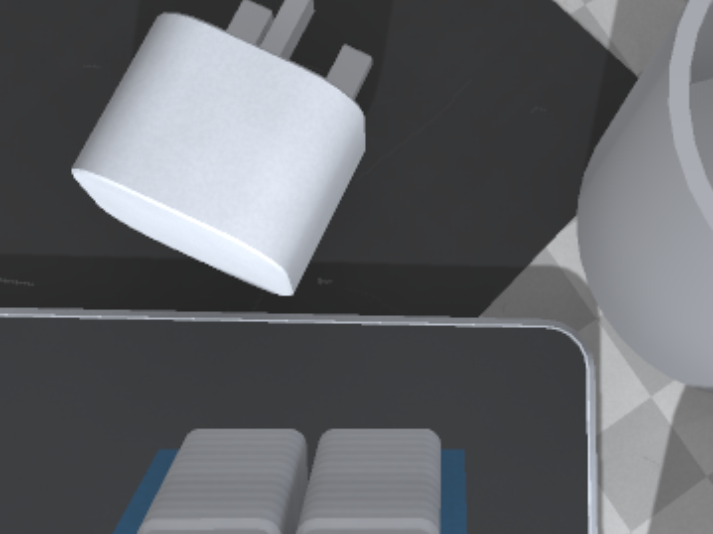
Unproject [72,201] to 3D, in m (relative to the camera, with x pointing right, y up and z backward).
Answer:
(-0.057, 0.013, -0.255)

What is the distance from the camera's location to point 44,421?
0.238 meters

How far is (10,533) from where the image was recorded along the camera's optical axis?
0.234 m

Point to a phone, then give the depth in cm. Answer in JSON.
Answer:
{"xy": [68, 419], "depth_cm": 23.8}

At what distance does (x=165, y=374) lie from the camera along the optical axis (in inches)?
9.43

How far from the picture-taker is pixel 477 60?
0.260 meters

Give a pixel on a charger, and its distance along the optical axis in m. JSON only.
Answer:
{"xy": [231, 141], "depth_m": 0.211}

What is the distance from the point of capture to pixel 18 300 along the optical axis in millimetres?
251

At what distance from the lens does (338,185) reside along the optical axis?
231 millimetres

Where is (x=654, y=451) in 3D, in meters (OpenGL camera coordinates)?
(0.060, -0.037, -0.244)

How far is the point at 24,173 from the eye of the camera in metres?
0.256

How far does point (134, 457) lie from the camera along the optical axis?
23.7 centimetres
